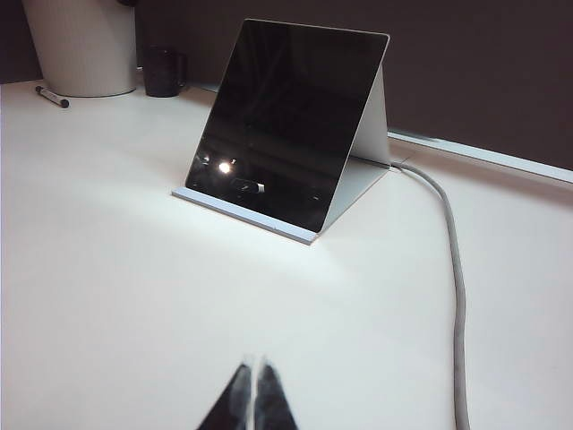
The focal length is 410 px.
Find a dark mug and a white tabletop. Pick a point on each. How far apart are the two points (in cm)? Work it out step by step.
Dark mug: at (164, 70), depth ~ 88.2 cm
White tabletop: at (116, 279), depth ~ 35.9 cm
Offset in the image plane ~ 38.7 cm
Depth offset = 88.2 - 35.9 = 52.3 cm
Straight-line distance = sqrt(offset in the image plane**2 + depth offset**2) = sqrt(38.7**2 + 52.3**2) = 65.1 cm
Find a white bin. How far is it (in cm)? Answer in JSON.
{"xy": [81, 47], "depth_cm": 79.2}
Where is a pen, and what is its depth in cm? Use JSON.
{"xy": [52, 98], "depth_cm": 79.7}
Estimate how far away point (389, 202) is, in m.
0.53
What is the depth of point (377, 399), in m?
0.27
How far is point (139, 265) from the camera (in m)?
0.38
